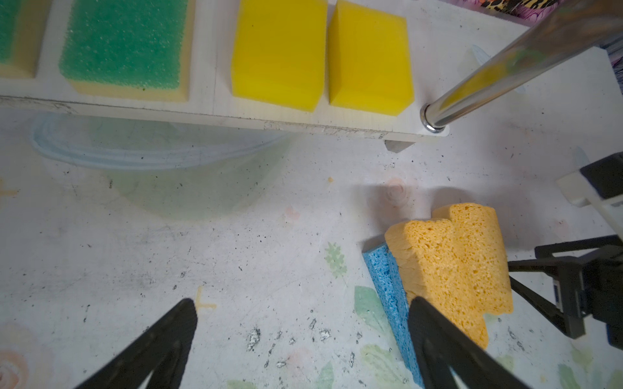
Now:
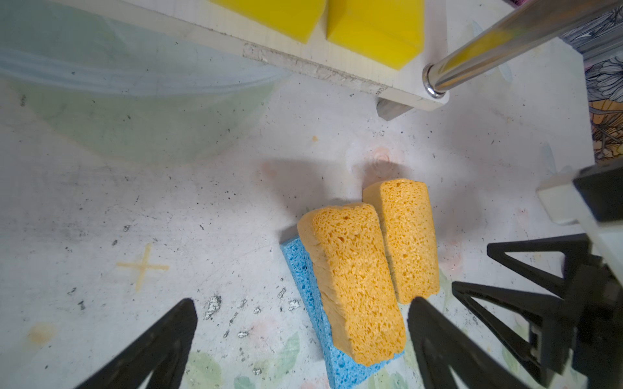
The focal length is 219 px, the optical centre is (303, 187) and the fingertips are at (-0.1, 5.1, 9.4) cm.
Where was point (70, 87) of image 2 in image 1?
[140, 169]
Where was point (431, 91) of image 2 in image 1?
[430, 128]
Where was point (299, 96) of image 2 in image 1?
[313, 145]
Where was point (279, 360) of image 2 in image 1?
[315, 388]
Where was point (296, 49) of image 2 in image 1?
[305, 118]
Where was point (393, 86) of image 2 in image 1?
[393, 130]
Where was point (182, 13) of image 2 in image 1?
[219, 110]
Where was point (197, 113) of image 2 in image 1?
[231, 173]
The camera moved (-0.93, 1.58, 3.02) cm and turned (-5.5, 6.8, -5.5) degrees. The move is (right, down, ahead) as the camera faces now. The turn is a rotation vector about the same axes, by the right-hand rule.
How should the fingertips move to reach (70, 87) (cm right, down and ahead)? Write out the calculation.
Match in image 1: (140, 169)
Lens distortion: small, but non-square pixels can throw off triangulation
Estimated depth ≈ 15.9 cm
Right of the camera ≈ -17.0 cm
Down from the camera ≈ -6.8 cm
Offset = (right, down, depth) - fingertips = (-17.0, -6.8, 15.9) - (-0.1, 5.1, 9.4) = (-16.9, -11.9, 6.5) cm
If I closed now, would that point be between the fingertips? no
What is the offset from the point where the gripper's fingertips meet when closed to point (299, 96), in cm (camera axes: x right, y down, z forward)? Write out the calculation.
Match in image 1: (313, 145)
Lens distortion: small, but non-square pixels can throw off triangulation
Estimated depth ≈ 22.6 cm
Right of the camera ≈ -0.5 cm
Down from the camera ≈ -8.8 cm
Offset = (right, down, depth) - fingertips = (-0.5, -8.8, 22.6) - (-0.1, 5.1, 9.4) = (-0.4, -13.9, 13.2) cm
If I closed now, would that point be between the fingertips? no
